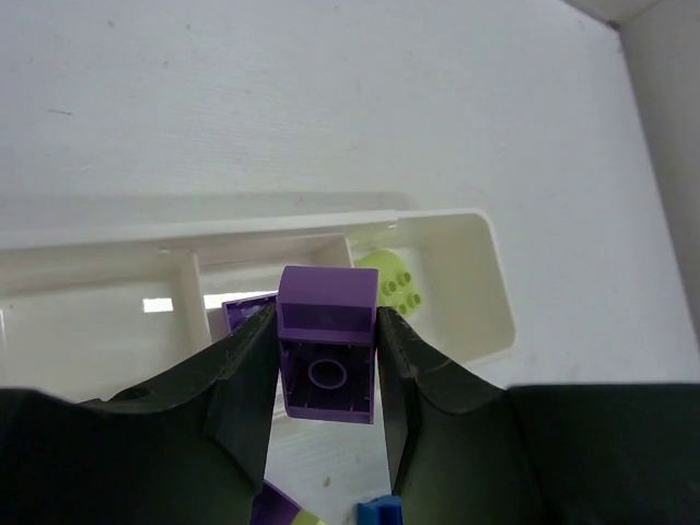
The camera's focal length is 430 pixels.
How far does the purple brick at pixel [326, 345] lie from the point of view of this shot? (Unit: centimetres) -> 14.5 centimetres.
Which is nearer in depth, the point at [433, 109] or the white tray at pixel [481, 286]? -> The white tray at pixel [481, 286].
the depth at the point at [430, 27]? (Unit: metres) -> 0.397 metres.
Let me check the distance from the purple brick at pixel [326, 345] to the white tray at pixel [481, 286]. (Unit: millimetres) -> 182 millimetres.
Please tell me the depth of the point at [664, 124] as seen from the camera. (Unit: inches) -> 24.4 inches.
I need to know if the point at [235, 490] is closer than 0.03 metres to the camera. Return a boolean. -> False
